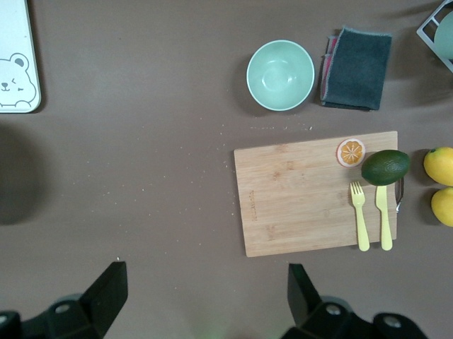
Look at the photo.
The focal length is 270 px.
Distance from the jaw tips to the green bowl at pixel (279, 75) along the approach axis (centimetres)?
37.7 centimetres
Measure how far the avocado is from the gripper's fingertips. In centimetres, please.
44.9 centimetres
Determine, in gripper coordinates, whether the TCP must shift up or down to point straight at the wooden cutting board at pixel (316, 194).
Down
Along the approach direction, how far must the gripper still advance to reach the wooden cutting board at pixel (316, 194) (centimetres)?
39.7 centimetres
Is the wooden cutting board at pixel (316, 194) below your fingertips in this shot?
No
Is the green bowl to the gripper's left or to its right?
Right
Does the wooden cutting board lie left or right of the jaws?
Right
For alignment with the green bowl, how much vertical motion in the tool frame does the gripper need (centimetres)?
Up by 19.8 centimetres
